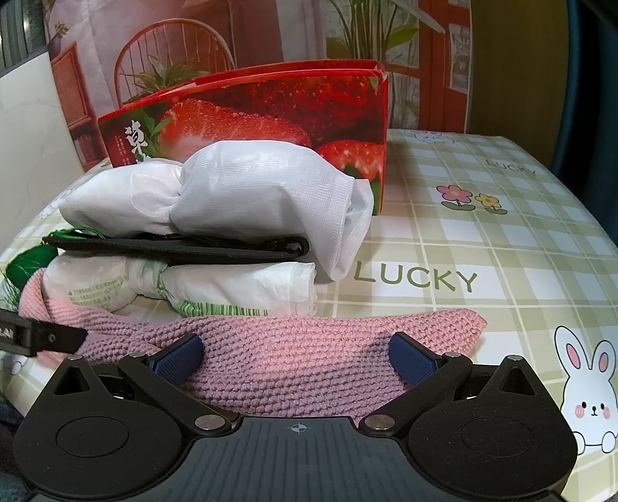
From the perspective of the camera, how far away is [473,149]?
415mm

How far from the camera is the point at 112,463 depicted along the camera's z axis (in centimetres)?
3.7

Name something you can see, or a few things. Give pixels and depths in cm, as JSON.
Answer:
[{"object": "red strawberry box", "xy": [270, 116], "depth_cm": 22.9}, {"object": "checked tablecloth", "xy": [483, 239], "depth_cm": 24.0}, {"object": "pink knitted cloth", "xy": [309, 340], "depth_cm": 13.8}]

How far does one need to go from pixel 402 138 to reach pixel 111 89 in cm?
90.4

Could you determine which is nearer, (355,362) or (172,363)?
(172,363)

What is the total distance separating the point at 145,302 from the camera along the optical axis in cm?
21.1

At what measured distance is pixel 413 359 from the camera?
0.104 metres

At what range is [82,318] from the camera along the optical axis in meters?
0.155

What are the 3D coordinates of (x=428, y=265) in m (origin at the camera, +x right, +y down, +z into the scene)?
(0.108, -0.003, 0.224)

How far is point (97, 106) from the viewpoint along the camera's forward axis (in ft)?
2.328

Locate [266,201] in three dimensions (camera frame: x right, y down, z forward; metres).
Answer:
(-0.020, -0.043, 0.180)

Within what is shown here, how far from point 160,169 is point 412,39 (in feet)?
1.900

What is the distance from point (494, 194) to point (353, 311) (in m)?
0.265

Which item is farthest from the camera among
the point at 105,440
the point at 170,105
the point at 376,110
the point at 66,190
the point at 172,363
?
the point at 66,190

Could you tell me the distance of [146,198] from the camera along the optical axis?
209 millimetres

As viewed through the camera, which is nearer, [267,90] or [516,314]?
[516,314]

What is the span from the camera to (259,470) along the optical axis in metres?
0.043

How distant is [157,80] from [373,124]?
75.8 centimetres
